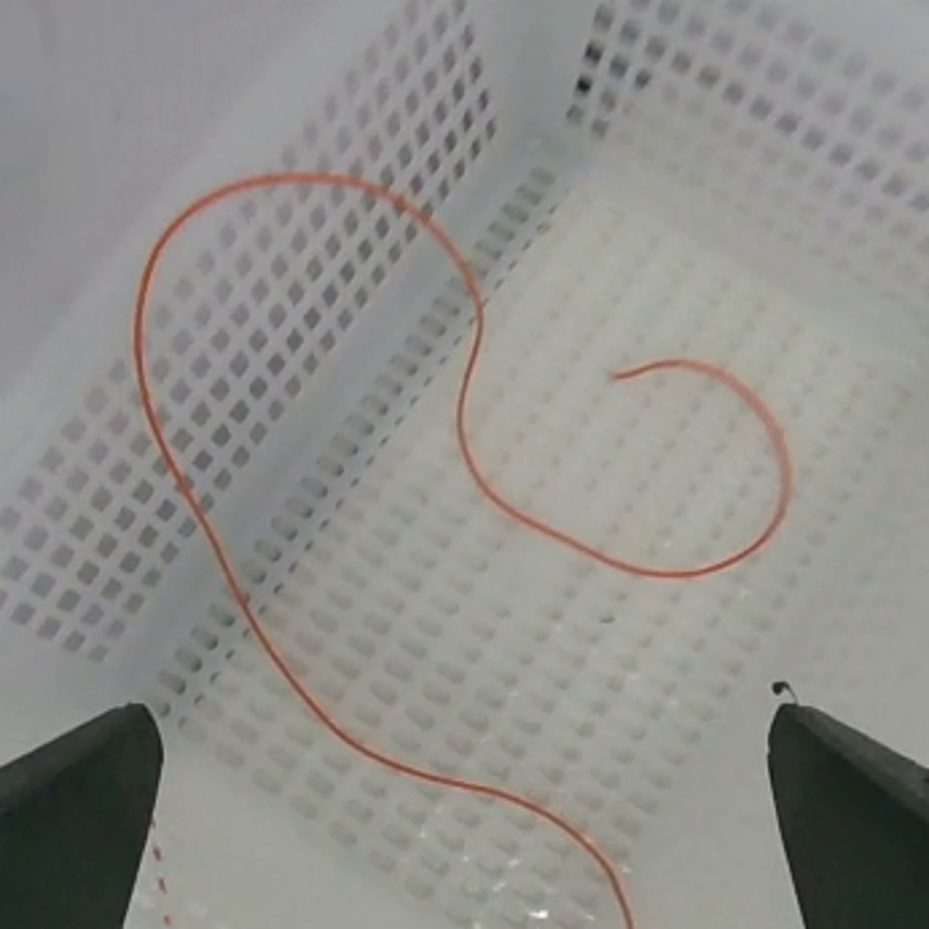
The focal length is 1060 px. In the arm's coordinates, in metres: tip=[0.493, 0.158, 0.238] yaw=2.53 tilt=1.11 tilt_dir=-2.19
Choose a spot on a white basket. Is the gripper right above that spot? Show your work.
White basket: pixel (747, 162)
Where the gripper would land: (456, 802)
Gap right in the picture ≈ 0.102 m
Gap up in the picture ≈ 0.223 m
Picture right, in the arm's axes = (cos(yaw), sin(yaw)) = (cos(2.53), sin(2.53)) = (-0.819, 0.574)
Picture up, in the arm's axes = (-sin(yaw), cos(yaw)) = (-0.574, -0.819)
Move = gap right * picture right + gap up * picture up = 0.102 * (-0.819, 0.574) + 0.223 * (-0.574, -0.819) = (-0.212, -0.124) m
Goal = tip + move = (0.493, 0.158) + (-0.212, -0.124) = (0.281, 0.034) m
Distance to move = sqrt((-0.212)^2 + (-0.124)^2) = 0.246 m
Lined up (within 0.02 m)? 0.246 >= 0.02, so no
